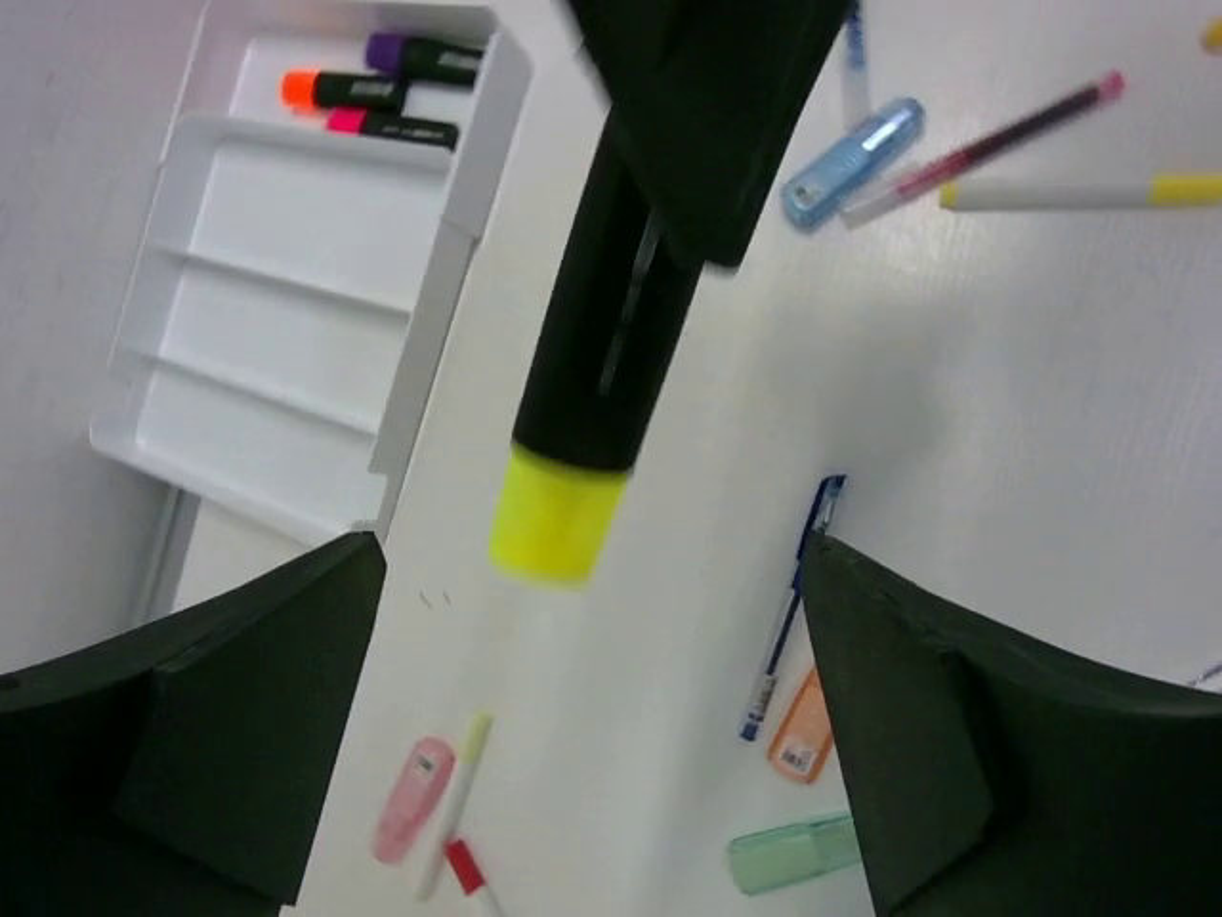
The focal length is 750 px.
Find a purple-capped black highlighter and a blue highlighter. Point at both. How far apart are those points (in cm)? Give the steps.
Purple-capped black highlighter: pixel (417, 58), depth ≈ 50.6 cm
Blue highlighter: pixel (812, 195), depth ≈ 40.4 cm
Offset across the image ≈ 27.5 cm
Depth offset = 50.6 - 40.4 = 10.2 cm
Straight-line distance = sqrt(offset across the image^2 + depth offset^2) = sqrt(27.5^2 + 10.2^2) = 29.3 cm
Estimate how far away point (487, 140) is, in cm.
47.4
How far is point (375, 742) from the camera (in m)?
0.486
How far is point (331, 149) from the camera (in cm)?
53.3
